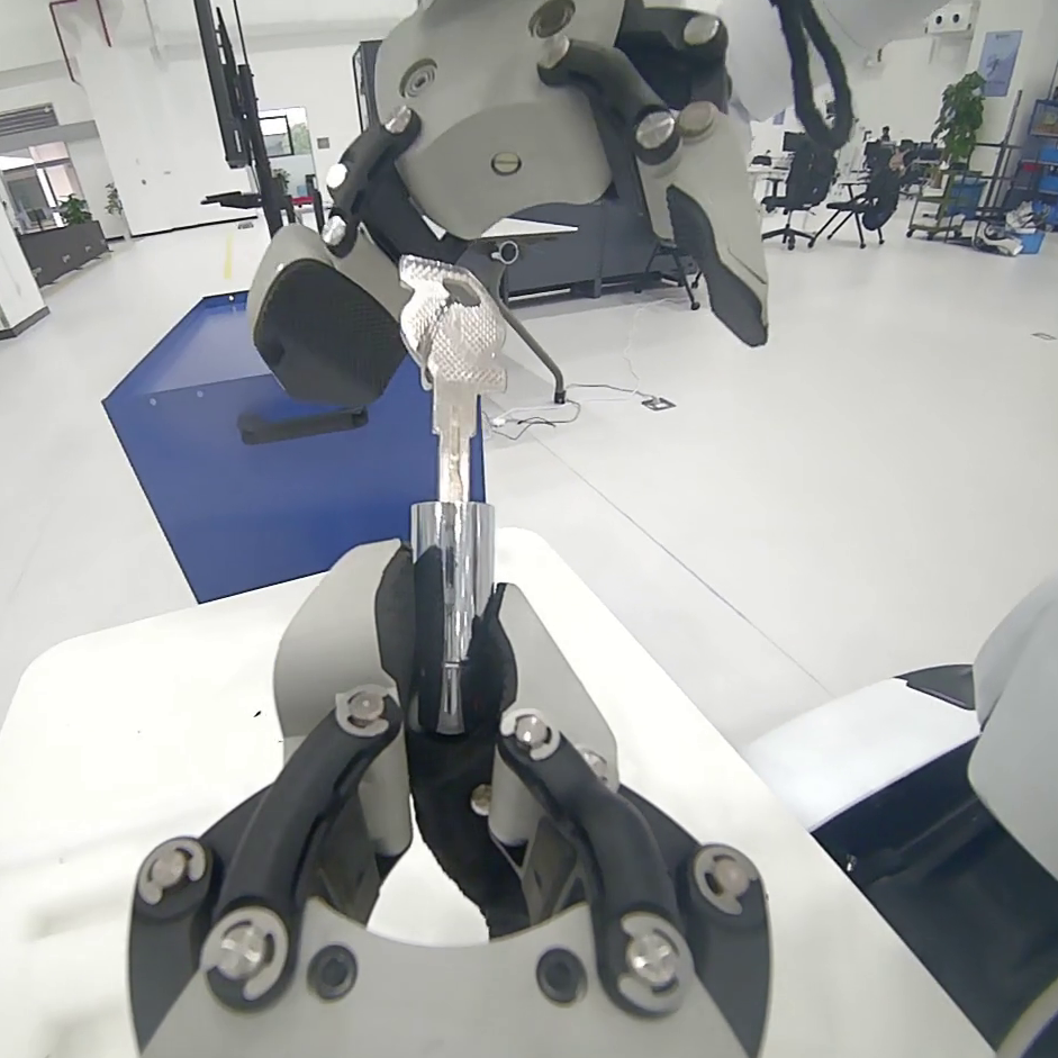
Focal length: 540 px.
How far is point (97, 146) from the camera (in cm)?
537.9
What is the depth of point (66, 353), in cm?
411.2
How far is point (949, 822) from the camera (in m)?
0.611
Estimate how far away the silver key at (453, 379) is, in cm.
12.3
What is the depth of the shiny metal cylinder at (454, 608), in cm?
11.3
